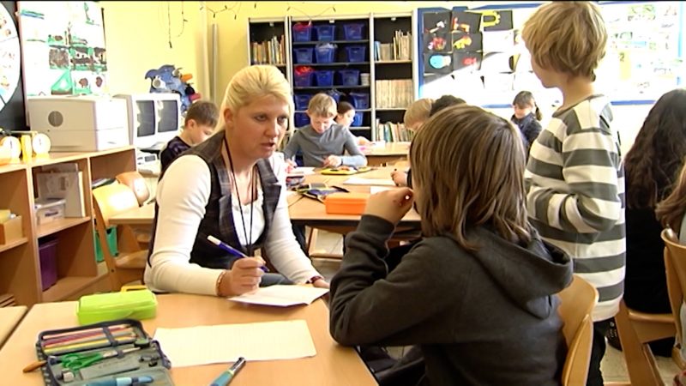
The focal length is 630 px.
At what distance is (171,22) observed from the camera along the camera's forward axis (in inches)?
239

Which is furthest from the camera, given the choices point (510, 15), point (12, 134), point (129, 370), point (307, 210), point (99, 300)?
point (510, 15)

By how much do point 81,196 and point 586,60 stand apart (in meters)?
2.93

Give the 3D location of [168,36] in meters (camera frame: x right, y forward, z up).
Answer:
(-1.65, 5.98, 1.48)

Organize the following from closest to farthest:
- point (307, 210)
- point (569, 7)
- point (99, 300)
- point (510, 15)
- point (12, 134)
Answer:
1. point (99, 300)
2. point (569, 7)
3. point (307, 210)
4. point (12, 134)
5. point (510, 15)

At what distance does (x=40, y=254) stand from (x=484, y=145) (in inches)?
121

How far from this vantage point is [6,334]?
4.04ft

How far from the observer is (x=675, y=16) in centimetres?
658

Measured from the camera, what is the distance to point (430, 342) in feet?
3.49

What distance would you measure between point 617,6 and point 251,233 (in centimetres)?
614

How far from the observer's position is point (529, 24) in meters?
1.59

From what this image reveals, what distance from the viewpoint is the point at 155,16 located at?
18.6 ft

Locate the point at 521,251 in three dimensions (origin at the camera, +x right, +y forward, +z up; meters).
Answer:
(0.29, 1.04, -0.10)

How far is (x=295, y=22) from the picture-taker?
6852 millimetres

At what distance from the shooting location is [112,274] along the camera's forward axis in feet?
9.30

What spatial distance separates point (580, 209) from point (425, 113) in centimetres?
197

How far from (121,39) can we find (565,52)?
420cm

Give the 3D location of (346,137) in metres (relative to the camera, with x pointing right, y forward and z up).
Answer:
(0.02, 4.72, 0.41)

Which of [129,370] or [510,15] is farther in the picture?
[510,15]

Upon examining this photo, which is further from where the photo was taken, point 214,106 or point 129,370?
point 214,106

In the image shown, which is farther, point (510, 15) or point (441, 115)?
point (510, 15)

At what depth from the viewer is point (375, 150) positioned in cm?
543

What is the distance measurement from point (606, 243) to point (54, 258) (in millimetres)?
3074
